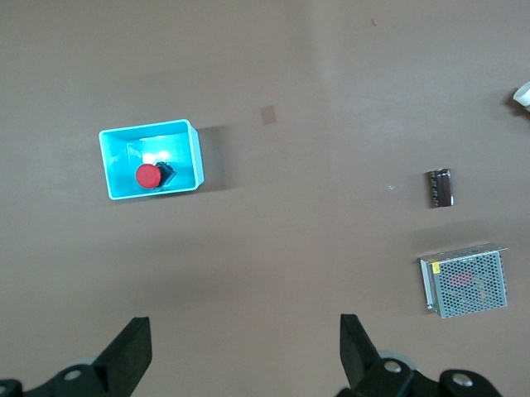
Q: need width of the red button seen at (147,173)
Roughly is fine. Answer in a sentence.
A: The span of the red button seen at (147,173) from edge to edge is 39 millimetres.
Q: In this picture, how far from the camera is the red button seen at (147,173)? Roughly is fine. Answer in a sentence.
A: Seen from the camera, the red button seen at (147,173) lies at a depth of 490 millimetres.
